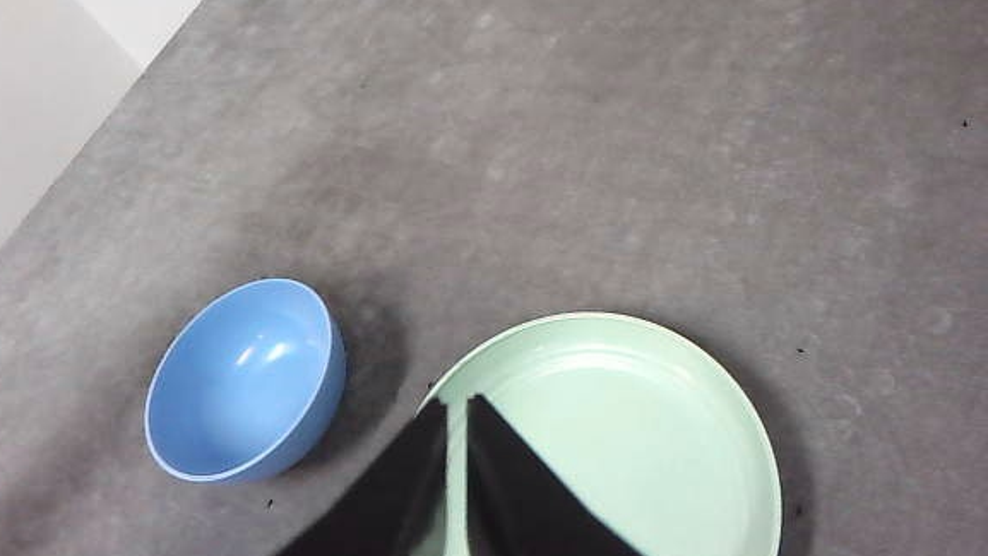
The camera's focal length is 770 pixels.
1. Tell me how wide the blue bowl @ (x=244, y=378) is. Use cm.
13.2
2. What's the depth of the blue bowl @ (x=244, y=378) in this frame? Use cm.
53.0
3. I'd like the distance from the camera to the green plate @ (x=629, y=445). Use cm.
40.6
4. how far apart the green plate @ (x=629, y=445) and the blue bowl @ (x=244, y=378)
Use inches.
10.5
